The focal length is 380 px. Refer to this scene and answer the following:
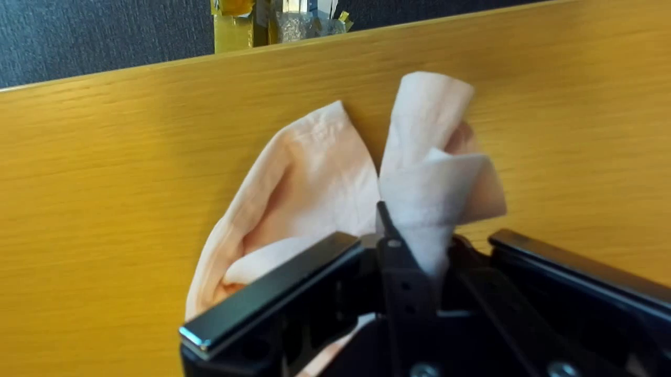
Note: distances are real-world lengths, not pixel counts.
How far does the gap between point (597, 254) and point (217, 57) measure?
24.8 centimetres

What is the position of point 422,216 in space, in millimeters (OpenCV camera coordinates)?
(30, 9, 136)

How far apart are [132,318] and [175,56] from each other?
3.033ft

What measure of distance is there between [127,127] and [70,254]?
0.10m

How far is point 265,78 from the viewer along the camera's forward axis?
8.73 inches

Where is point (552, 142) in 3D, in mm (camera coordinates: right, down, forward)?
(119, -27, 213)

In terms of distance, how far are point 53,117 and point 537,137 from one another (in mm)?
290

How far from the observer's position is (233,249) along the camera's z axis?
224mm

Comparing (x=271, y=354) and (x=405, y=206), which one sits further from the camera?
(x=405, y=206)

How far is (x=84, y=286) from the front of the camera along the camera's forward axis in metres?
0.27

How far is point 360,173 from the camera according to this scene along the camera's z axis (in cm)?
22.1

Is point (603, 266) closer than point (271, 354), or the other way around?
point (271, 354)

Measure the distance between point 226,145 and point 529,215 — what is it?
18.4 centimetres

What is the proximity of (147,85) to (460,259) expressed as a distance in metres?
0.20

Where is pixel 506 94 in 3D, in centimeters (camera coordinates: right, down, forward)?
(9.3, -5.2, 21.0)

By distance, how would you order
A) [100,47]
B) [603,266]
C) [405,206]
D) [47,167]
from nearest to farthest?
[603,266]
[405,206]
[47,167]
[100,47]

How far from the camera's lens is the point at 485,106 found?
213 millimetres

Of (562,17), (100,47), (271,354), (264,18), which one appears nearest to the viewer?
(271,354)

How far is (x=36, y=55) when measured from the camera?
1073mm

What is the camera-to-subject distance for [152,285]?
10.24 inches

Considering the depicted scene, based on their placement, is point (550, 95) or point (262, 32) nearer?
point (550, 95)

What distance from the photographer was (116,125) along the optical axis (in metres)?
0.24

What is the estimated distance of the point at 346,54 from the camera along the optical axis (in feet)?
0.70
